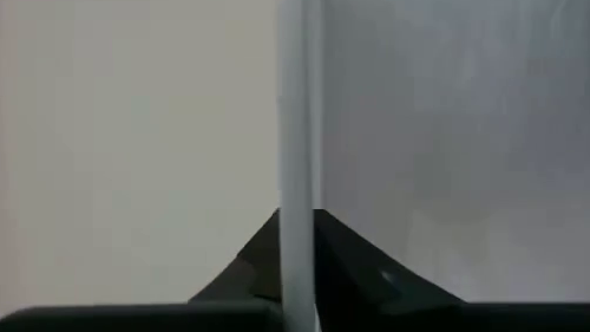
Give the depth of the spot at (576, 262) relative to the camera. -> 19.3 cm
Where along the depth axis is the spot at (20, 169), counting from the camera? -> 24.6 cm
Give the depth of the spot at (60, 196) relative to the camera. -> 24.4 cm
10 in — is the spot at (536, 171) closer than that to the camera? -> yes
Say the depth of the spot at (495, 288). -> 20.1 cm
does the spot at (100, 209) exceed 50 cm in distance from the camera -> no
